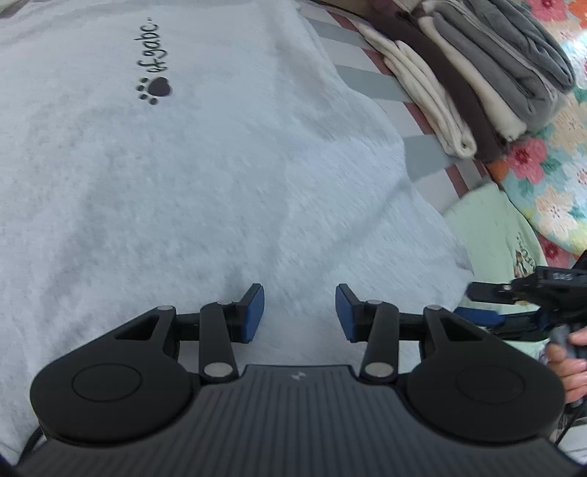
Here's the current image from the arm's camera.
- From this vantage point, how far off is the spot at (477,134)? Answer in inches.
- roughly 14.7 inches
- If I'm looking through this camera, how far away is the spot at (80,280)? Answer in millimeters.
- roughly 114 millimeters
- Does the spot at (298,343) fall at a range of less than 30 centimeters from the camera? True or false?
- true
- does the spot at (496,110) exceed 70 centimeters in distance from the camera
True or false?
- false
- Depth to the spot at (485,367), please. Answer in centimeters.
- roughly 5.2 centimeters
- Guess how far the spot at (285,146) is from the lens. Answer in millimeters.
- roughly 218 millimeters
